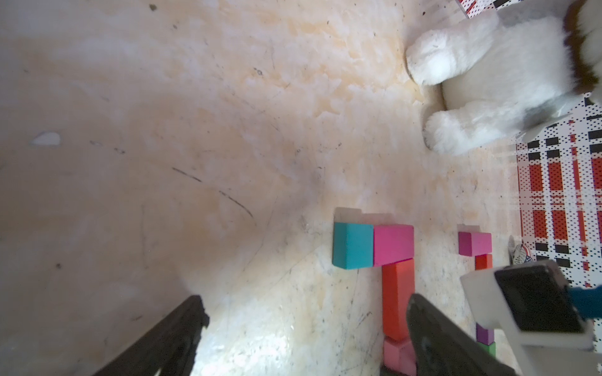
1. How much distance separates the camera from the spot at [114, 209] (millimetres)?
~89 millimetres
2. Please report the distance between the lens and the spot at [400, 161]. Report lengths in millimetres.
~217 millimetres
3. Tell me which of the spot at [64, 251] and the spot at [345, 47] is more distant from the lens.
The spot at [345, 47]
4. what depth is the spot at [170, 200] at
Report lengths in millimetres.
~101 millimetres
